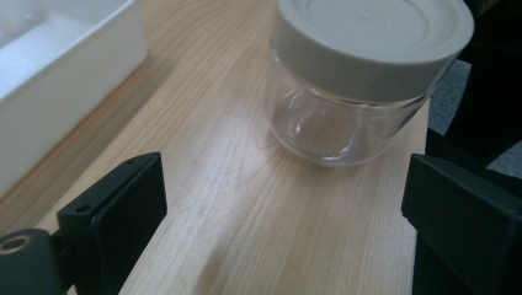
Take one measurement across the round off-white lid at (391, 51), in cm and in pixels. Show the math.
Actual span ~ 6.7 cm
Endpoints: (277, 51), (459, 51)
Span in pixels = 459 - 277 = 182 px
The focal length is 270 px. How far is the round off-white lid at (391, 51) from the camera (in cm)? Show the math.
Distance from the camera = focal length * actual span / span in pixels = 270 * 6.7 / 182 = 9.9 cm
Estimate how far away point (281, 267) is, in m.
0.135
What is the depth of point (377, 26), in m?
0.111
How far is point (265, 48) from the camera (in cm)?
23.0
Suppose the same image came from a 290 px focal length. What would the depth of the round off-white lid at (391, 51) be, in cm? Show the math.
Distance from the camera = focal length * actual span / span in pixels = 290 * 6.7 / 182 = 10.7 cm
